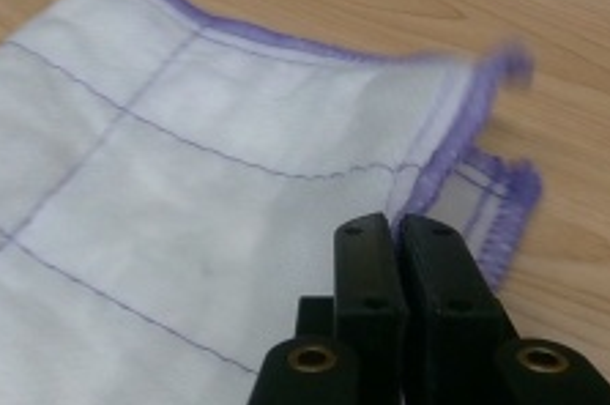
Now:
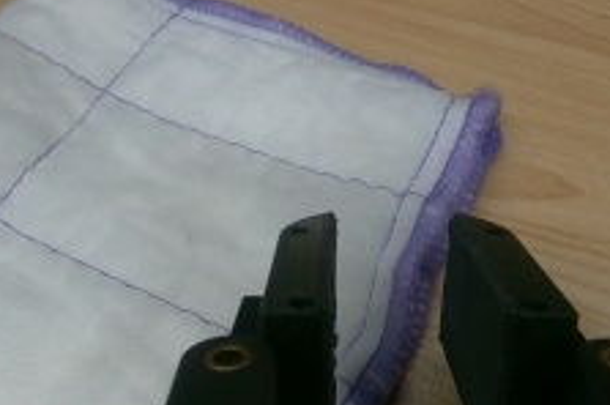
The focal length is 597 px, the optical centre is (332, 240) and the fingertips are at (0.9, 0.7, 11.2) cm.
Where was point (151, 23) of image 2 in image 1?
[173, 41]
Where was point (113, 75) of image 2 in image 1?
[134, 94]
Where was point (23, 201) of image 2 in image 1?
[44, 226]
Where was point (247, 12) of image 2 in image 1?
[270, 33]
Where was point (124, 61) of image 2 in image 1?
[145, 80]
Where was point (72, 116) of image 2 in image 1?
[93, 136]
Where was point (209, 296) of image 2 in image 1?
[226, 332]
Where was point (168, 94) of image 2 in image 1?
[189, 114]
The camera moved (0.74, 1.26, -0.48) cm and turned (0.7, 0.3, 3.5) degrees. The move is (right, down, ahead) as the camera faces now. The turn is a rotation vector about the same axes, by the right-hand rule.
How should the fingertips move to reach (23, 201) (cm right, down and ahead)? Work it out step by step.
In image 1: (44, 226)
Lens distortion: small
Corrected for the turn = (44, 226) rotated by (-0.7, -0.3, -3.5) degrees = (40, 251)
Disparity in y = 251 − 201 = 50 px
Pixels from centre = 251 − 240 = 11 px
Depth = (focal length × move down − pixels from centre × move ahead) ÷ disparity = (597 × 1.26 − 11 × (-0.48)) ÷ 50 = (752.22 − (-5.28)) ÷ 50 = 757.5 ÷ 50 = 15.2 cm
Right of the camera = (x − centre x) × depth ÷ focal length = (23 − 332) × 15.2 ÷ 597 = -7.9 cm
Down from the camera = (y − centre y) × depth ÷ focal length = (201 − 240) × 15.2 ÷ 597 = -1.0 cm
Offset = (right, down, depth) − fingertips = (-7.9, -1.0, 15.2) − (0.9, 0.7, 11.2) = (-8.8, -1.7, 4.0) cm
Between the fingers? no
